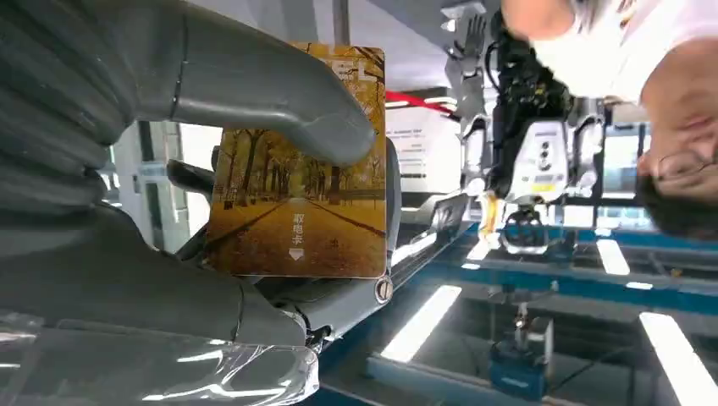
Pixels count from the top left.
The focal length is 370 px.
How far apart are the spot at pixel column 440, row 147 and the spot at pixel column 178, row 143 in real space, point to point? (Unit: cm) Roughly is fine. Write numbers in words.

five hundred twenty-nine centimetres

Checking: how far is the spot at pixel column 552, row 183 from my camera right now? (Unit: cm) Roughly is fine. Write numbers in words.

one hundred sixty-six centimetres

How far does the spot at pixel column 588, row 176 sit from the spot at pixel column 552, row 183? (Unit: cm) Roughly is fine. Write numbers in words.

twenty-six centimetres

